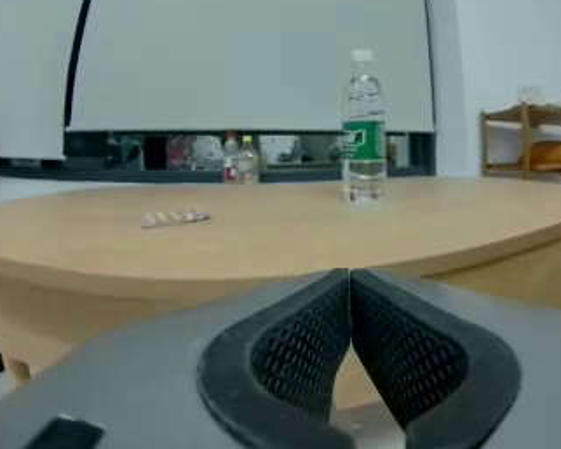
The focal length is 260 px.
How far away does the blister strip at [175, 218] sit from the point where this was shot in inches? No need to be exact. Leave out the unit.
13

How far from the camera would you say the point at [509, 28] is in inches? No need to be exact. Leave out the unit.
28

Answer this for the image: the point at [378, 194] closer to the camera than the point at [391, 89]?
Yes

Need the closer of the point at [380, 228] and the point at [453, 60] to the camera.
point at [380, 228]

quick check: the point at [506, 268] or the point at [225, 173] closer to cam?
point at [506, 268]

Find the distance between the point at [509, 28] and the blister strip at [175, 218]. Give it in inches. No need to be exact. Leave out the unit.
61

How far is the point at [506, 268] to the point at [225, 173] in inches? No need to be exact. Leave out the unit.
38

